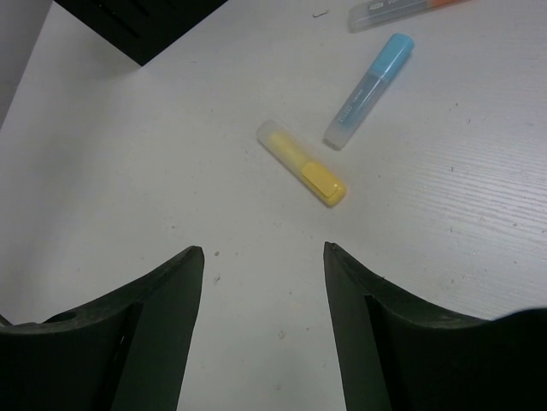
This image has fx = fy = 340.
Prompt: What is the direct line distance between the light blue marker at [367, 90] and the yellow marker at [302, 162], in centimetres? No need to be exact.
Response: approx 9 centimetres

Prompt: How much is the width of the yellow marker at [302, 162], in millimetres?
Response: My estimate is 23 millimetres.

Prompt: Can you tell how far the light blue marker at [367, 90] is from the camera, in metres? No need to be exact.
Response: It's about 0.32 metres away.

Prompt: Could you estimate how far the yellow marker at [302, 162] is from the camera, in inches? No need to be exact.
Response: It's about 13 inches away.

